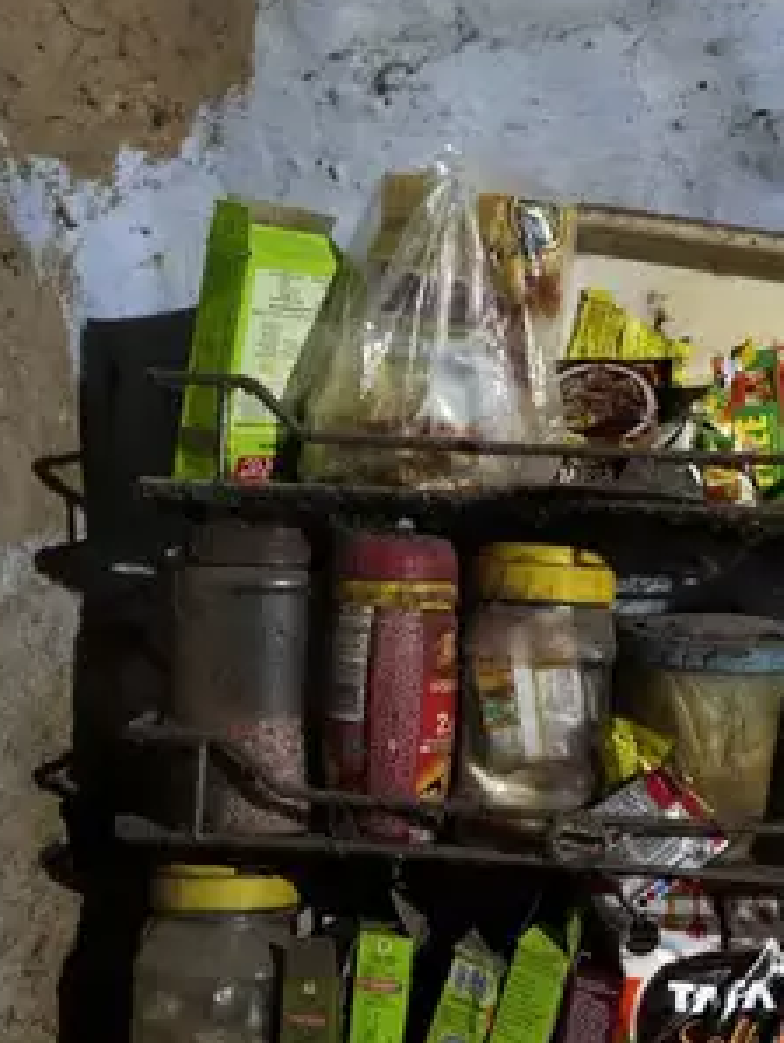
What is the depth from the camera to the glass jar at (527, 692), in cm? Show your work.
Opposite edges: (543, 543), (533, 811)
True span across the view ≈ 15.5 cm
Span in pixels = √((543 − 533)² + (811 − 543)²) = 268 px
Focal length ≈ 1560 px
Distance = focal length × true span ÷ span in pixels = 1560 × 15.5 ÷ 268 = 90.2 cm
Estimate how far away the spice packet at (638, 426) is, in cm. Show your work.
Opposite edges: (560, 476), (699, 476)
True span across the view ≈ 8.4 cm
Span in pixels = 699 − 560 = 139 px
Distance = focal length × true span ÷ span in pixels = 1560 × 8.4 ÷ 139 = 94.3 cm
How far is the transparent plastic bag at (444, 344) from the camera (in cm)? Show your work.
Opposite edges: (438, 162), (436, 488)
True span across the view ≈ 18.9 cm
Span in pixels = √((438 − 436)² + (488 − 162)²) = 326 px
Distance = focal length × true span ÷ span in pixels = 1560 × 18.9 ÷ 326 = 90.4 cm
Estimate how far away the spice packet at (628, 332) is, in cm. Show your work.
Opposite edges: (565, 347), (692, 352)
True span across the view ≈ 8.0 cm
Span in pixels = √((692 − 565)² + (352 − 347)²) = 127 px
Distance = focal length × true span ÷ span in pixels = 1560 × 8.0 ÷ 127 = 98.3 cm
